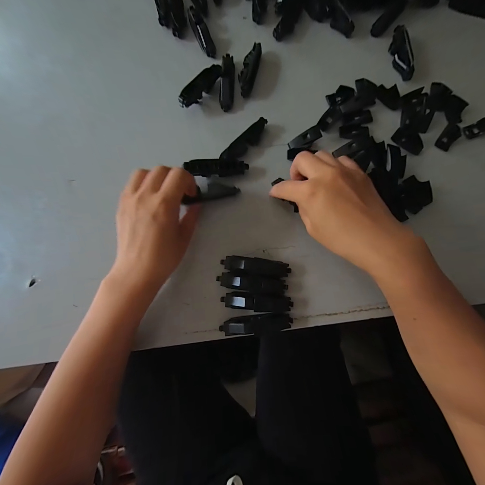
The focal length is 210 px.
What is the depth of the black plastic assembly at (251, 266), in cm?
25.2
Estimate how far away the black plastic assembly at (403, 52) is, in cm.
29.3
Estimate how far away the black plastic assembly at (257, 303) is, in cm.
24.6
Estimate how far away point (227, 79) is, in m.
0.282
